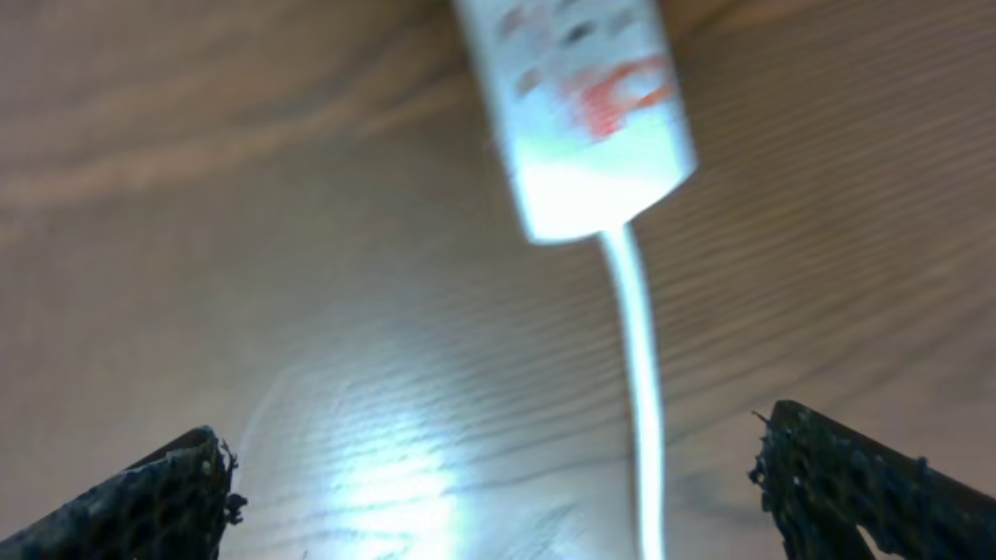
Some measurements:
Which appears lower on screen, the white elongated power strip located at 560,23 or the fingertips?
The fingertips.
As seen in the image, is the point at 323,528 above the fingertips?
No.
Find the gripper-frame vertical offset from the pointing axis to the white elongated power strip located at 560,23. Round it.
3 in up.
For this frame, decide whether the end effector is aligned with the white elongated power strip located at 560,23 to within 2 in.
No
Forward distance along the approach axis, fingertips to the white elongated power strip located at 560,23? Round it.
5 in.
